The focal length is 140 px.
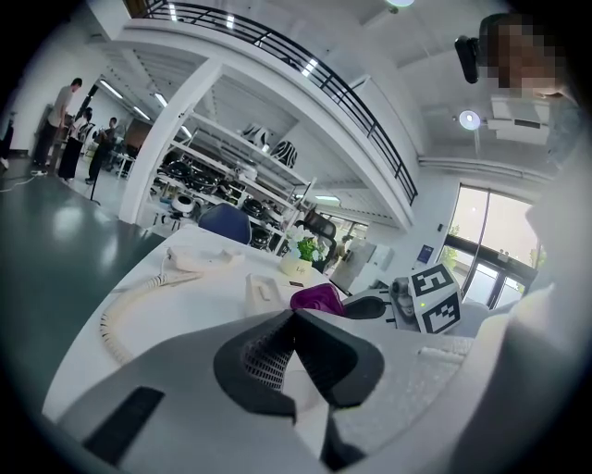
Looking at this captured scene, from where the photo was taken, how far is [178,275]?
213 mm

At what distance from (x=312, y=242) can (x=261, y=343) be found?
45.5 centimetres

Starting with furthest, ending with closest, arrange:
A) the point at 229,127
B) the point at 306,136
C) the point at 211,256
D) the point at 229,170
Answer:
the point at 229,127, the point at 306,136, the point at 229,170, the point at 211,256

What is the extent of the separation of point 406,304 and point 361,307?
3.17 inches

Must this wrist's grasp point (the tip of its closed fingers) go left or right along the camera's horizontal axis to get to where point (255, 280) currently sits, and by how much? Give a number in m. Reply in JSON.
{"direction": "left", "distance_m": 0.074}

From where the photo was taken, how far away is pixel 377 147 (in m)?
2.34

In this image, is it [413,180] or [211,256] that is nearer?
[211,256]

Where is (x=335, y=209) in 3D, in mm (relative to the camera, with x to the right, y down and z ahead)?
(1518, -1038, 4942)

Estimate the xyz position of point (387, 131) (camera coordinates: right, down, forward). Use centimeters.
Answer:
(213.7, -243.5, 239.3)

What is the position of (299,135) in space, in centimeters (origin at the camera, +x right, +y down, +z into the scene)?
(10.3, -193.3, 229.2)

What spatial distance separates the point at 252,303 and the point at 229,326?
13.3cm

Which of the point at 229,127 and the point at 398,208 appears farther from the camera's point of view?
the point at 229,127

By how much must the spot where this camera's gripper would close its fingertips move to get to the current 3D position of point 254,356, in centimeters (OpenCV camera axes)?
(-2.9, 1.0, -5.0)

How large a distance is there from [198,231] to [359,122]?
10.107 ft

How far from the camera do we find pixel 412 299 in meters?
0.15

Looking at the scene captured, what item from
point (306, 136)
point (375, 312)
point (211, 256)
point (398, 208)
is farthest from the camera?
point (398, 208)

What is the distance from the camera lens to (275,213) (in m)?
2.02

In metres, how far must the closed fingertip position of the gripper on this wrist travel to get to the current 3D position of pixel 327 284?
0.13

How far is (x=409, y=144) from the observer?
9.114 ft

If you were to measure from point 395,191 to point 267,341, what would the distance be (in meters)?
3.40

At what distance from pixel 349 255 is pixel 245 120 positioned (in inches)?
179.70

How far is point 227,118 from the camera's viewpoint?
2664 millimetres

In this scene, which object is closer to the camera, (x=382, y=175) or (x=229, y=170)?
(x=229, y=170)

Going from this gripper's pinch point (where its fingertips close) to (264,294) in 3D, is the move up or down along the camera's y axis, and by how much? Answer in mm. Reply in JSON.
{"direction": "down", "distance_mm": 38}

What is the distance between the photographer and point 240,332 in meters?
0.07

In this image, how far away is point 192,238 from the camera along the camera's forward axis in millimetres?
395

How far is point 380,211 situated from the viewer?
12.131 feet
